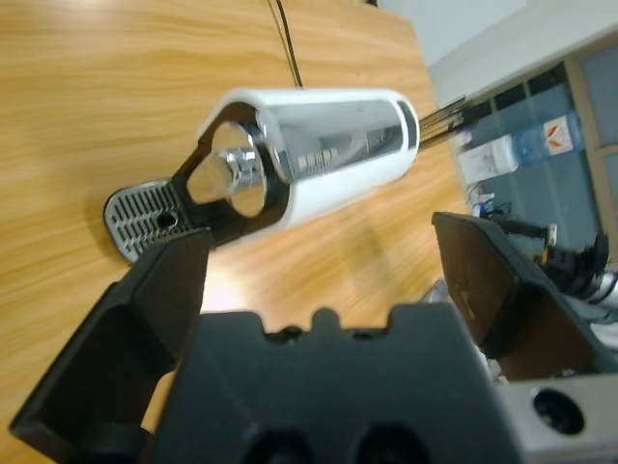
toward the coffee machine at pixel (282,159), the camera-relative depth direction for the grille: closer
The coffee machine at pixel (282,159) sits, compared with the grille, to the right in the photo.
